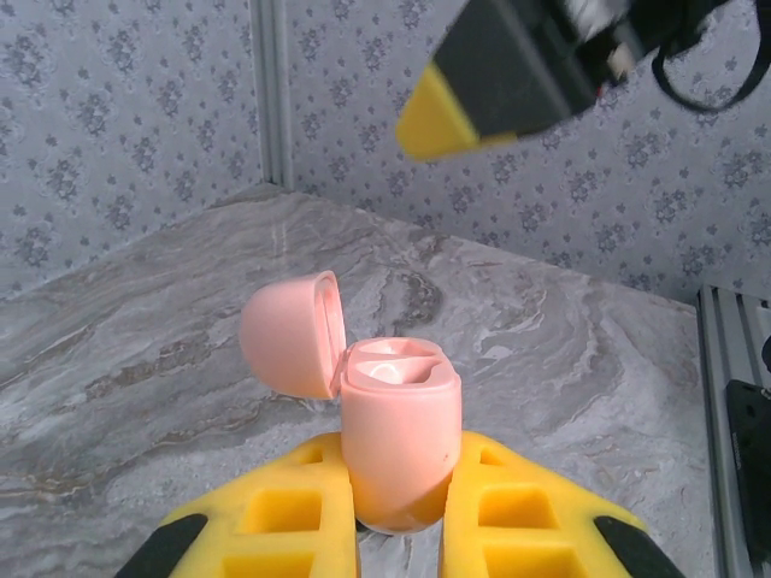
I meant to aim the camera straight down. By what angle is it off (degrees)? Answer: about 56 degrees
